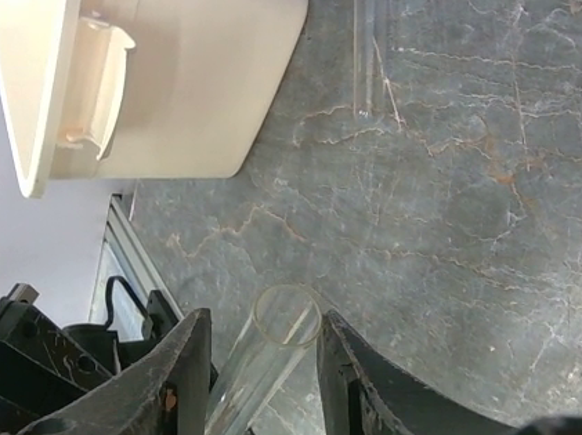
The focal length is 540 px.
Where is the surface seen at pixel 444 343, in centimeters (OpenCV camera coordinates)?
(8.6, 7.1, 30.4)

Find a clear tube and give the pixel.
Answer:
(371, 33)

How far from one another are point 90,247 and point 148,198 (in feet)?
0.657

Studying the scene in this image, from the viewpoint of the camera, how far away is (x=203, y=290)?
54.7 centimetres

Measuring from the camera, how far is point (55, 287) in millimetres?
813

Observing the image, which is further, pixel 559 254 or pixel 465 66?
pixel 465 66

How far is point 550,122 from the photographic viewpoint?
0.262m

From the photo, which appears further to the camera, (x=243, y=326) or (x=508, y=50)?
(x=243, y=326)

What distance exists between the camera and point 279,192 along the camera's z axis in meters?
0.440

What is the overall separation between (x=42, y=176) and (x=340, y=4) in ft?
0.786

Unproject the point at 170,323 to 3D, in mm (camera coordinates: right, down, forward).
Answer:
(-134, 119, 592)

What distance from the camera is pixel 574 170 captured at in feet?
0.825

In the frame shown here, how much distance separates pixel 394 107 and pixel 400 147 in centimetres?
2.6

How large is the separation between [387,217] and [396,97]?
0.074m

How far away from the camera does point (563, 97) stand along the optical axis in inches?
10.14

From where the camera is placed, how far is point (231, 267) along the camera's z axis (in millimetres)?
500

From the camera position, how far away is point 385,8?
35.2cm

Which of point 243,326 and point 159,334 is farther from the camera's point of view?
point 159,334
